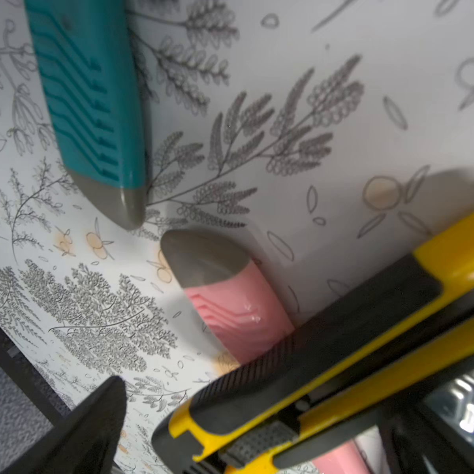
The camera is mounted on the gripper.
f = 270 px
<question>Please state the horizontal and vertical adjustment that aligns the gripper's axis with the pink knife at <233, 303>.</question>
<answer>left by 0.5 centimeters, then up by 3.0 centimeters</answer>
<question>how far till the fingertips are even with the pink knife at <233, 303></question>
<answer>approximately 0.6 centimeters</answer>
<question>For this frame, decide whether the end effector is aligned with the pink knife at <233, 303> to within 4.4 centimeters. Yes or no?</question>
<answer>yes</answer>
